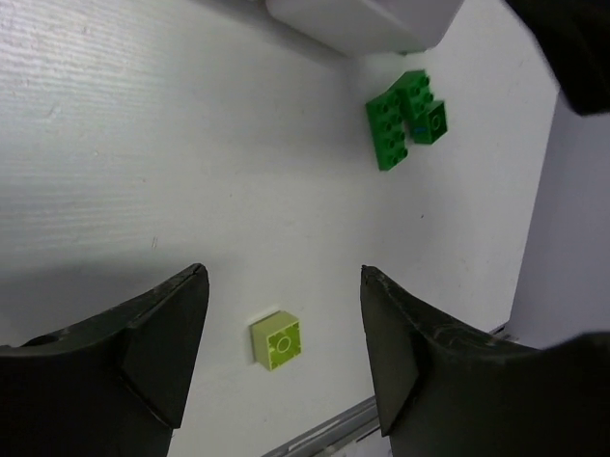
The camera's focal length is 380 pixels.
Please report the distance between the lens and the point at (x=478, y=429).
A. 0.03 m
B. 0.06 m
B
How far into the scene is the point at (x=580, y=300), counting from the camera?
A. 0.66 m
B. 1.08 m
C. 0.25 m
D. 0.40 m
A
Check the photo: how much farther is the point at (x=247, y=276) than the point at (x=168, y=99)?
A. 0.03 m
B. 0.12 m
C. 0.06 m
C
